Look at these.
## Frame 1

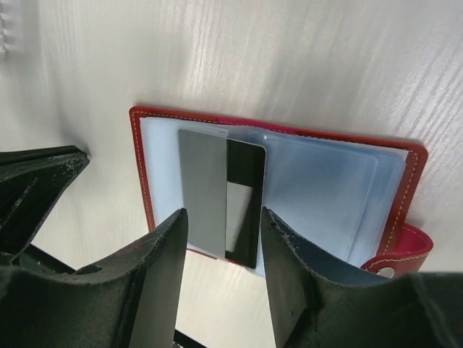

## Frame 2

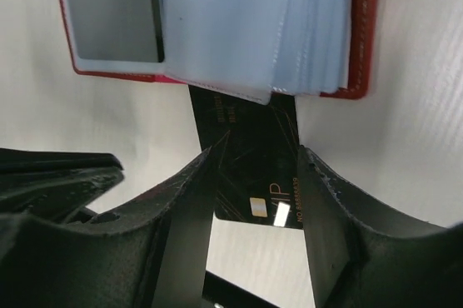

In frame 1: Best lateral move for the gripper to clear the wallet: left.
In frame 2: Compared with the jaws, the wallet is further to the left in the image.
